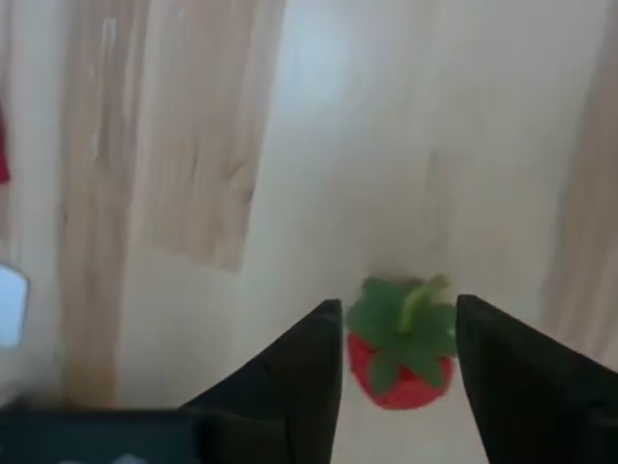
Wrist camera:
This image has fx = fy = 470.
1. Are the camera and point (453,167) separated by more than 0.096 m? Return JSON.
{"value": true}
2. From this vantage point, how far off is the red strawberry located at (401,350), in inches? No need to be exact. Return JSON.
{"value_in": 5}
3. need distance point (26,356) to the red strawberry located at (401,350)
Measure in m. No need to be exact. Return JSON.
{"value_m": 0.16}
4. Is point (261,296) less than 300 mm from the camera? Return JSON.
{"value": true}
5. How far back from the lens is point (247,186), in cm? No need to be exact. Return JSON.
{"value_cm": 16}
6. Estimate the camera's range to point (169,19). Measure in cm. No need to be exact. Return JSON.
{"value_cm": 15}
